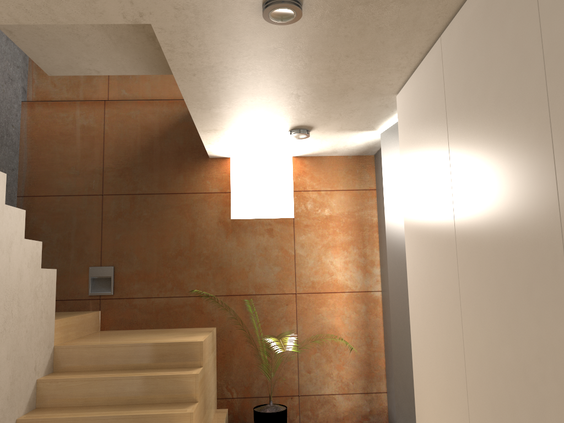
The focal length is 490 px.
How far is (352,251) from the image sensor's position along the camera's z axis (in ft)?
15.2

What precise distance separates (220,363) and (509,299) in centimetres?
320

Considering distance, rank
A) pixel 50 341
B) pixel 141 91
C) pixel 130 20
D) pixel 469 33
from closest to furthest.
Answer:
pixel 469 33, pixel 130 20, pixel 50 341, pixel 141 91

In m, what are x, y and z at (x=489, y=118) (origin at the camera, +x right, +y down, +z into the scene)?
(0.81, -0.36, 1.90)

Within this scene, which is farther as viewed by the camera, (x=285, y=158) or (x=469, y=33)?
(x=285, y=158)

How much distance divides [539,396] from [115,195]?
3.95m

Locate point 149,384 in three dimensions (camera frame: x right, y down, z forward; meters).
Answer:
(-0.87, 1.14, 3.21)

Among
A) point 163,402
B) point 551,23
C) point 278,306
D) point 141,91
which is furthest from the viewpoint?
point 141,91

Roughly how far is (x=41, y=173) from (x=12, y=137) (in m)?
0.40

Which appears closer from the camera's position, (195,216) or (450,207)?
(450,207)

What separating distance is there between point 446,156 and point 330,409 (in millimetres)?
2958

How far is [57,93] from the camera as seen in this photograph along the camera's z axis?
190 inches

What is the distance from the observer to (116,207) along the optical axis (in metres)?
4.61

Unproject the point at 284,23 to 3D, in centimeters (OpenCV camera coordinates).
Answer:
(1, -84, 219)

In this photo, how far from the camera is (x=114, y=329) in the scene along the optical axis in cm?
446

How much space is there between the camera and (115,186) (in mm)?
4636

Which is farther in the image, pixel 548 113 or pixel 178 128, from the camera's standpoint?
pixel 178 128

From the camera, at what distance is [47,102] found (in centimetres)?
472

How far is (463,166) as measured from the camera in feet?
7.06

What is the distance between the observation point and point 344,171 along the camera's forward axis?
187 inches

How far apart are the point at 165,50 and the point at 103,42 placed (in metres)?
0.75

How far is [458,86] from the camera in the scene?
219cm

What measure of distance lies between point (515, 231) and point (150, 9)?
1.73 m
